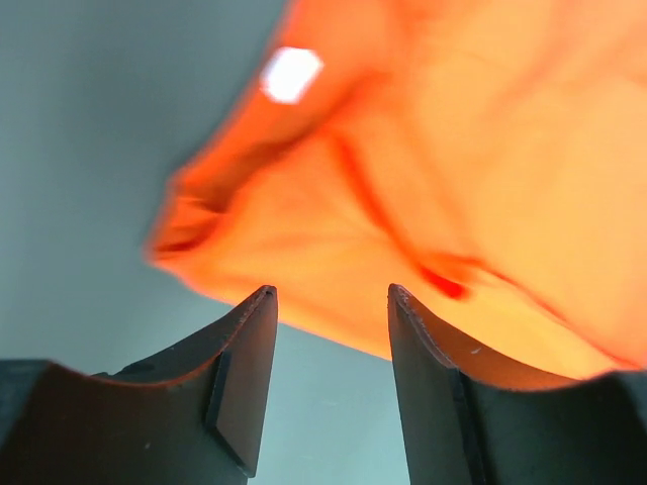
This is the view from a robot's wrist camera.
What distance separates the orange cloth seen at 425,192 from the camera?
267 mm.
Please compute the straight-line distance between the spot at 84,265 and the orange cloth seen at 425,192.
207 mm.
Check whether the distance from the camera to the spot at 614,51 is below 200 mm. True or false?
False.
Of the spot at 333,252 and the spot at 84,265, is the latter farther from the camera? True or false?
False.
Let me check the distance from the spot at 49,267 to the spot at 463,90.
259 mm.
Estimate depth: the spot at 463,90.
252 mm.
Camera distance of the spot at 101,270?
207 mm.
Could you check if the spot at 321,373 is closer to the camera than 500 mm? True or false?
True.
